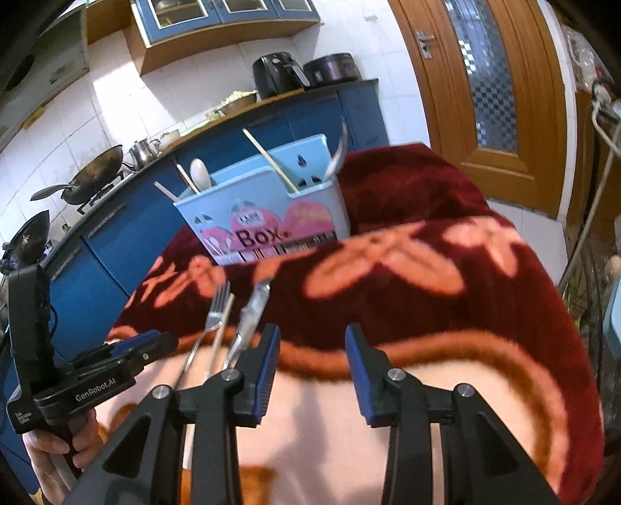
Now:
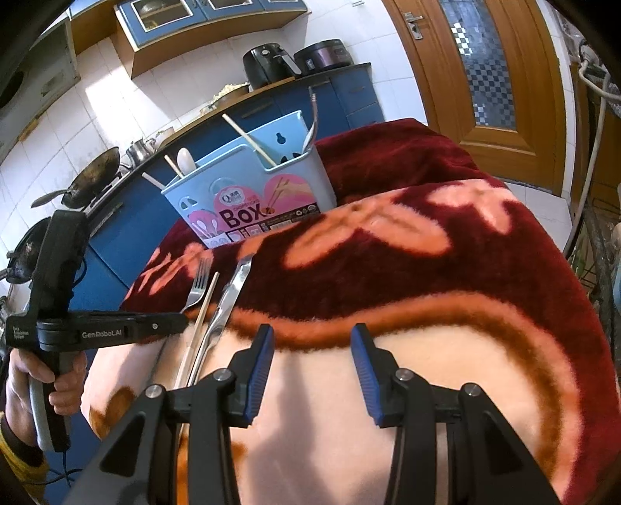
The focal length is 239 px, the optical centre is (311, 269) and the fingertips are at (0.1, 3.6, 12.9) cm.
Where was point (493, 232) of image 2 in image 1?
[501, 274]
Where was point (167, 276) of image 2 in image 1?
[175, 290]
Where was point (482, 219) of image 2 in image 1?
[492, 261]
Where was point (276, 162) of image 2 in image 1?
[296, 185]
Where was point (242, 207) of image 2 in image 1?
[260, 229]
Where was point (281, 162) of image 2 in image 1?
[300, 185]
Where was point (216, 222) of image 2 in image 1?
[231, 240]
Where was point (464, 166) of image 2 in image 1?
[475, 203]
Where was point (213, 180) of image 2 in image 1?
[232, 199]
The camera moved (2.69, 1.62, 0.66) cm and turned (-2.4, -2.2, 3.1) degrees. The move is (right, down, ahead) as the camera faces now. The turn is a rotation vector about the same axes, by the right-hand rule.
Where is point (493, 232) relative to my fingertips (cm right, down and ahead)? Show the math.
In image 1: (501, 274)
Lens distortion: too large to triangulate
Estimated depth ≈ 13.5 cm
Right of the camera ≈ 13.3 cm
Down from the camera ≈ -2.7 cm
From the fingertips = (right, down, depth) − fingertips = (13.3, -2.7, 13.5) − (0.1, 3.6, 12.9) = (13.2, -6.3, 0.6) cm
Between the fingers? no
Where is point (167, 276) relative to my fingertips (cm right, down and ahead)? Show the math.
In image 1: (175, 290)
Lens distortion: too large to triangulate
Estimated depth ≈ 29.9 cm
Right of the camera ≈ -20.7 cm
Down from the camera ≈ 1.0 cm
From the fingertips = (right, down, depth) − fingertips = (-20.7, 1.0, 29.9) − (0.1, 3.6, 12.9) = (-20.8, -2.6, 17.0) cm
Between the fingers? no
